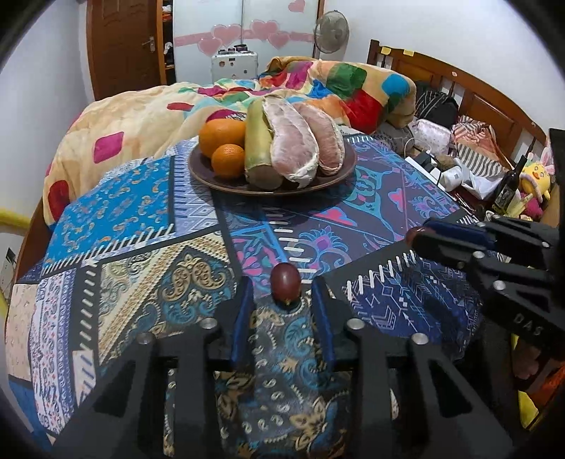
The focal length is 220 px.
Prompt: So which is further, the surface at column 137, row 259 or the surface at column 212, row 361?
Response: surface at column 137, row 259

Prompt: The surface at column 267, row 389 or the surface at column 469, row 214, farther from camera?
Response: surface at column 469, row 214

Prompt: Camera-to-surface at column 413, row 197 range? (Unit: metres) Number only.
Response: 0.219

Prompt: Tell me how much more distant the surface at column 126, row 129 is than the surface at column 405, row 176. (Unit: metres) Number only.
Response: 0.152

